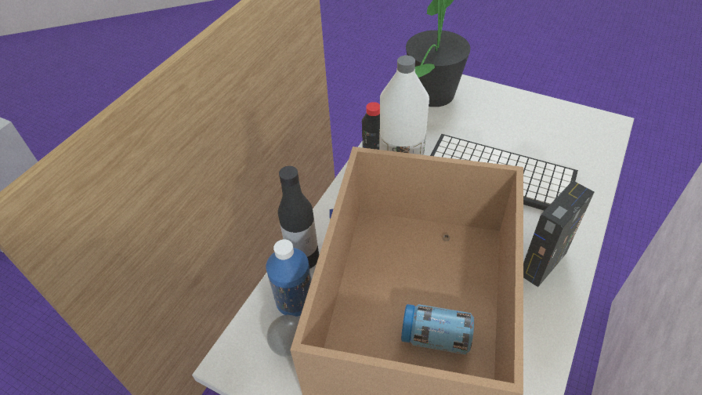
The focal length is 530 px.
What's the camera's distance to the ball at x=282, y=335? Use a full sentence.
The distance from the camera to the ball at x=282, y=335 comes out to 32.7 inches.
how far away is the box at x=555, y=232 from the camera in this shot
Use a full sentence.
Relative to the camera, the box at x=555, y=232 sits at a depth of 32.8 inches.
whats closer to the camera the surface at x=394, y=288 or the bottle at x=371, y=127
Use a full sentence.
Of the surface at x=394, y=288 and the bottle at x=371, y=127, the lower depth value goes to the surface at x=394, y=288.
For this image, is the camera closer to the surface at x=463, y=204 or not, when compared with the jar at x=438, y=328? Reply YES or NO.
NO
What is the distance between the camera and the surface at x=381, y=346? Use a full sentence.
The distance from the camera to the surface at x=381, y=346 comes out to 34.5 inches.
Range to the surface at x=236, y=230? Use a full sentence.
The distance between the lens and the surface at x=236, y=230 is 56.6 inches.
